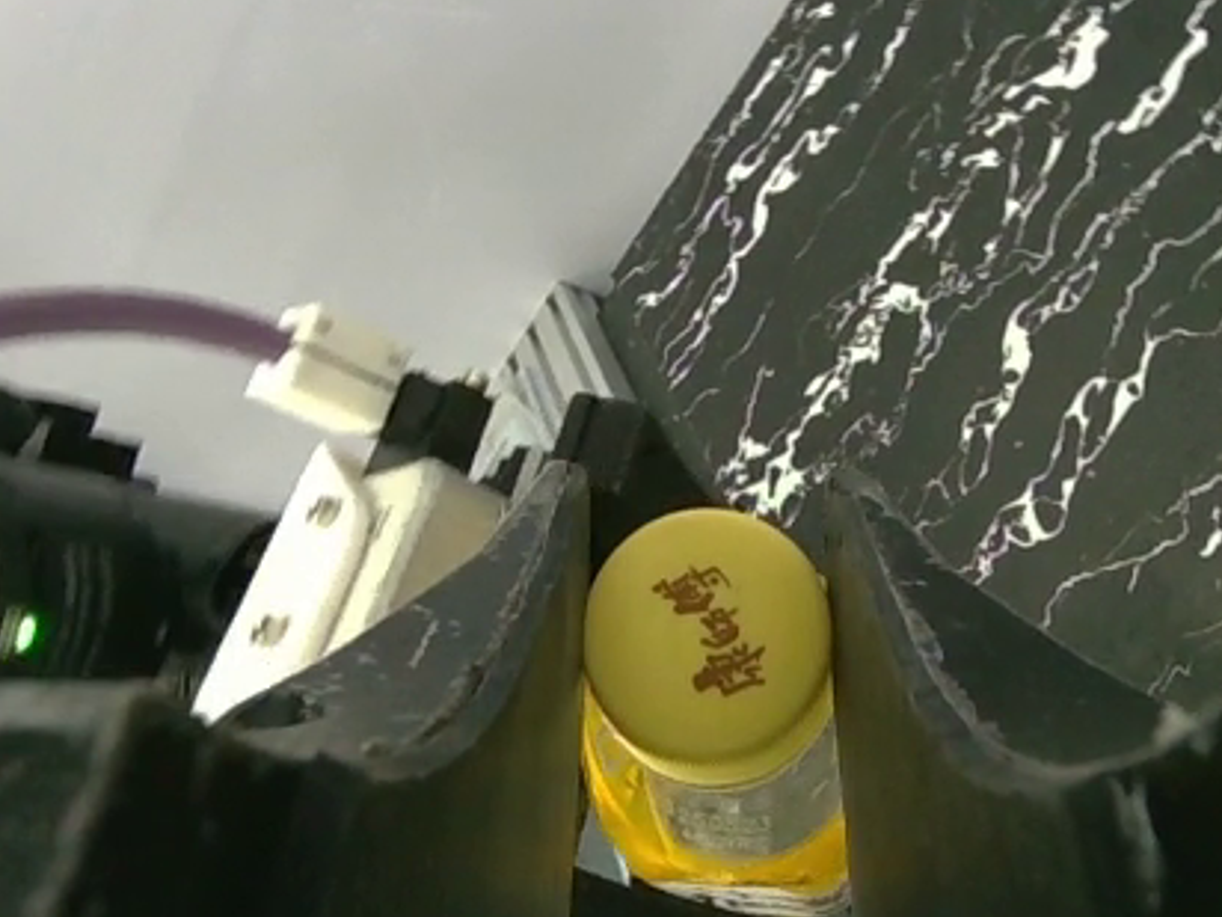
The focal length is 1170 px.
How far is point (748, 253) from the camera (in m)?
0.69
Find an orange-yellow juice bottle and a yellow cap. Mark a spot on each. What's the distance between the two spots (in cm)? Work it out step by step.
Orange-yellow juice bottle: at (710, 761), depth ≈ 12.7 cm
Yellow cap: at (710, 630), depth ≈ 13.1 cm
Gap across the image ≈ 1.3 cm
Depth gap = 13.1 - 12.7 = 0.4 cm
Straight-line distance = √(gap across the image² + depth gap²) = √(1.3² + 0.4²) = 1.4 cm
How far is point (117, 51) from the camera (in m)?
0.66
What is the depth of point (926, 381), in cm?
55.3
